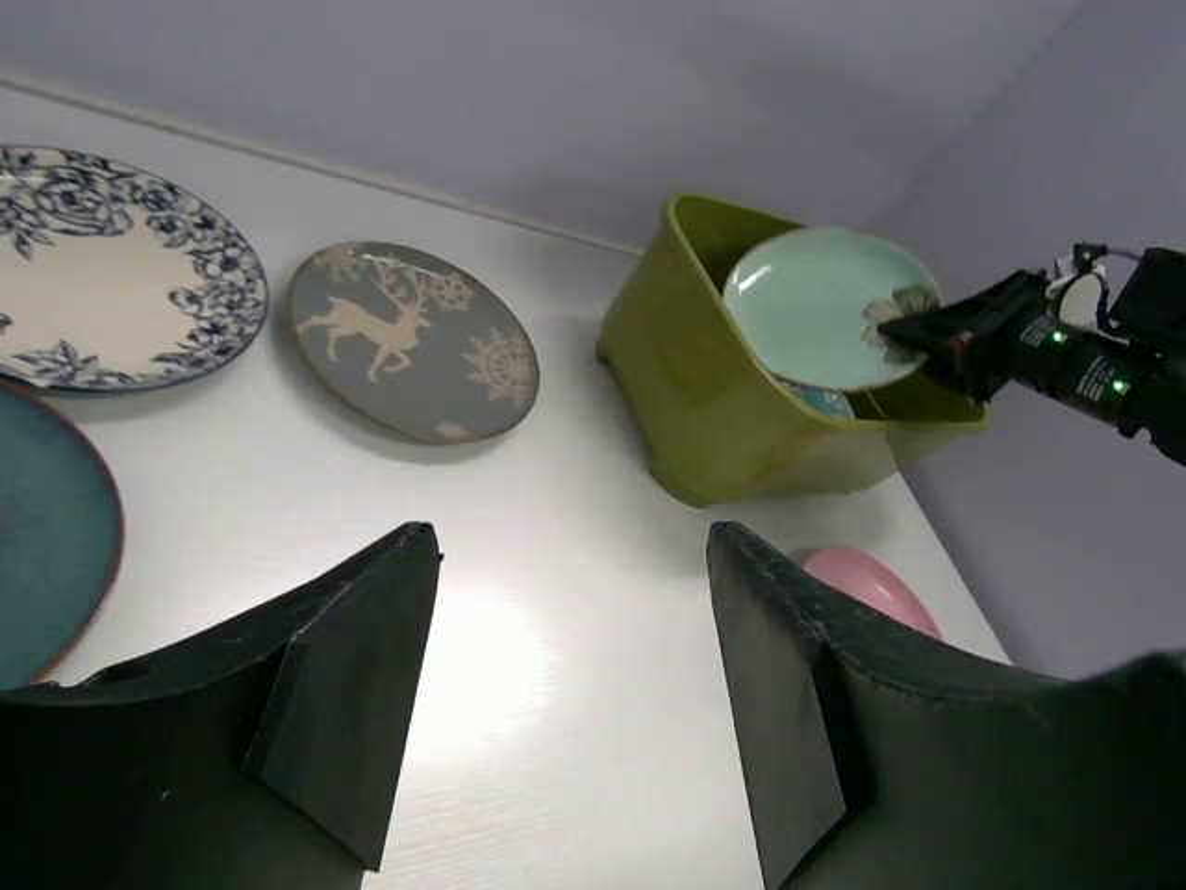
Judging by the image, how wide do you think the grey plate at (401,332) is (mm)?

about 208 millimetres

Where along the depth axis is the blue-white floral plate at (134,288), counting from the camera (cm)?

about 48.6 centimetres

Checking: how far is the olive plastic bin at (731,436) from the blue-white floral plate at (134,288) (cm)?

about 44.7 centimetres

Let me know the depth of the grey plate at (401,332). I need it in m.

about 0.594 metres

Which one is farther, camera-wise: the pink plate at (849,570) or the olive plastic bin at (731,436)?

the pink plate

